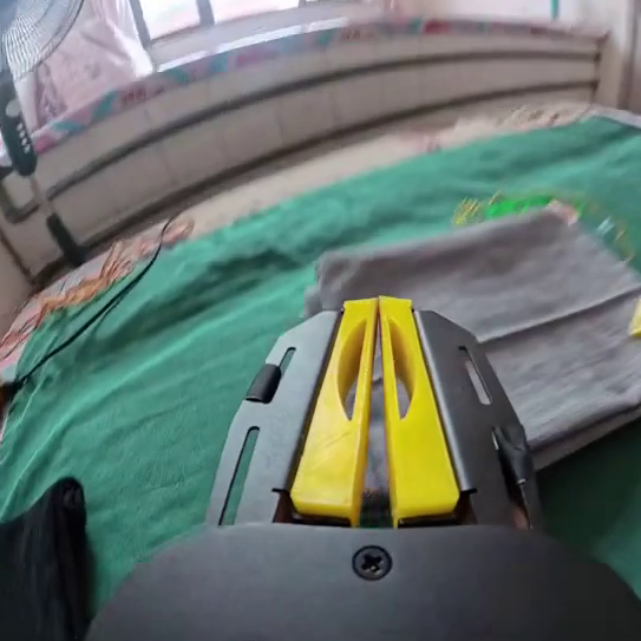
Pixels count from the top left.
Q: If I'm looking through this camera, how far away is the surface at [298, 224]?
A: 62.7 cm
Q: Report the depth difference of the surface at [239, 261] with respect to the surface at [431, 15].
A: -58.2 cm
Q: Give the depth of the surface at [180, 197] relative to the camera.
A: 135.1 cm
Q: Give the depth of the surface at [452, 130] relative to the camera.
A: 89.4 cm
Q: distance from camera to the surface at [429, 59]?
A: 134.0 cm
